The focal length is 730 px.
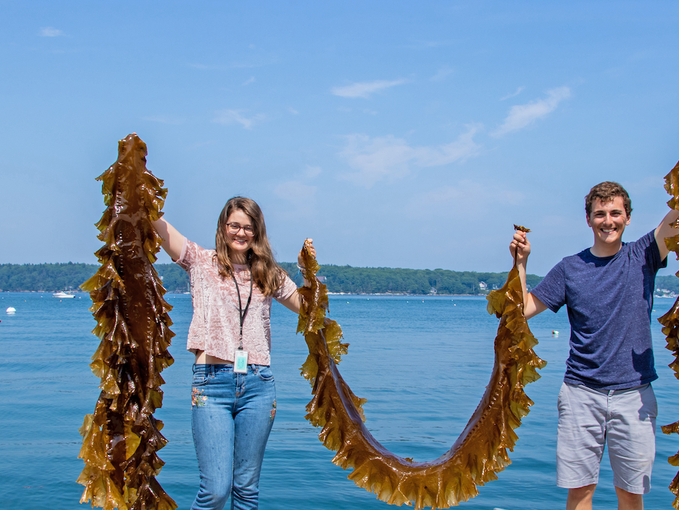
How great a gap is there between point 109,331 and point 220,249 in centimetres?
79

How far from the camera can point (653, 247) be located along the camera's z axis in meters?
4.23

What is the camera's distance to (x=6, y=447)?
14.9m

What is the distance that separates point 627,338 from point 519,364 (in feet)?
2.06

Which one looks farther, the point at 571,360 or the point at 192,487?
the point at 192,487

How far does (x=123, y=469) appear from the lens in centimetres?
391

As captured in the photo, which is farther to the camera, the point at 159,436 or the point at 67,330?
the point at 67,330

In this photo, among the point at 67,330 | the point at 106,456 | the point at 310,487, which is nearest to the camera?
the point at 106,456

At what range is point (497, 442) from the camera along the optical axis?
14.0 feet

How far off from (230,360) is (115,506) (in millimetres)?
949

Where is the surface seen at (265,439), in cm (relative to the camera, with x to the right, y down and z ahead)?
(-43, 107, 422)

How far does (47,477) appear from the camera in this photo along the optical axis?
41.0ft

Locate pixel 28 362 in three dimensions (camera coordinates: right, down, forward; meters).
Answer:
(-12.95, 4.52, 31.30)

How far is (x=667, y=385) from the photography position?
22716 millimetres

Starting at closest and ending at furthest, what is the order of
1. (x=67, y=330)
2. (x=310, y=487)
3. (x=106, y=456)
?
(x=106, y=456) → (x=310, y=487) → (x=67, y=330)

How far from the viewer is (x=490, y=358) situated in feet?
111

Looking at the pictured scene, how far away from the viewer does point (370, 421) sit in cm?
1678

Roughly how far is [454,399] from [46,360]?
1949 cm

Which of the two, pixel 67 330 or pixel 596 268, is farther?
pixel 67 330

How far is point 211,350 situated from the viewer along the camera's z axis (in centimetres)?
411

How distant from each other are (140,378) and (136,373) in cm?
3

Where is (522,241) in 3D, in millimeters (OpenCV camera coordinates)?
(1057, -75, 4168)

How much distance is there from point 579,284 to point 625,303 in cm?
29
